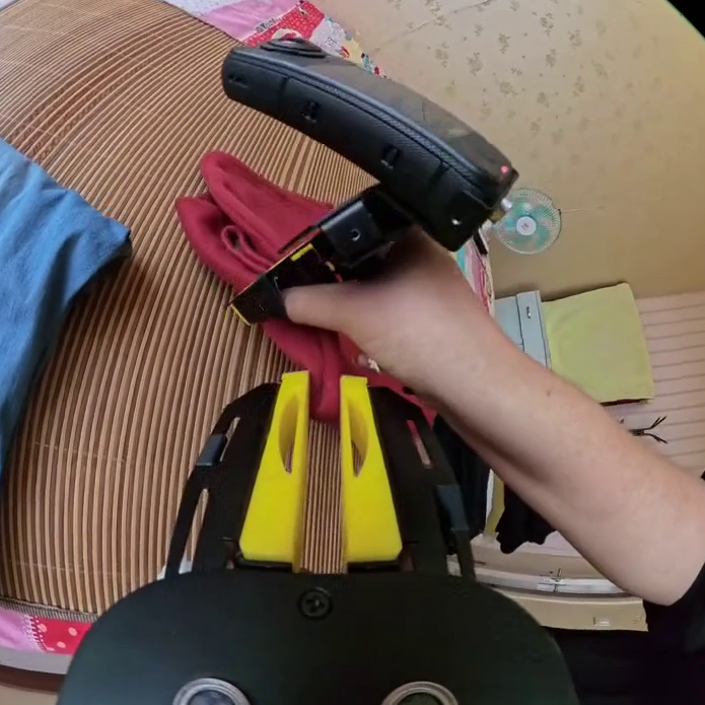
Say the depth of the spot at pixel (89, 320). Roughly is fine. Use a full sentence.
In this image, the depth of the spot at pixel (89, 320) is roughly 150 millimetres.

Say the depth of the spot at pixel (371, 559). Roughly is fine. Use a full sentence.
In this image, the depth of the spot at pixel (371, 559) is roughly 56 millimetres.

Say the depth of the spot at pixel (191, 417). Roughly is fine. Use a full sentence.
In this image, the depth of the spot at pixel (191, 417) is roughly 202 millimetres.

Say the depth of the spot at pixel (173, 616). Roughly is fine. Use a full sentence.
In this image, the depth of the spot at pixel (173, 616) is roughly 33 millimetres.

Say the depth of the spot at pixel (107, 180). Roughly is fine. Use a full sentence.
In this image, the depth of the spot at pixel (107, 180) is roughly 159 millimetres.

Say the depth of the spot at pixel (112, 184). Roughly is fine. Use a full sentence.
In this image, the depth of the spot at pixel (112, 184) is roughly 163 millimetres.

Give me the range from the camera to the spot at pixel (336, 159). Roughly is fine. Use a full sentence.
Seen from the camera, the spot at pixel (336, 159) lies at a depth of 432 millimetres.

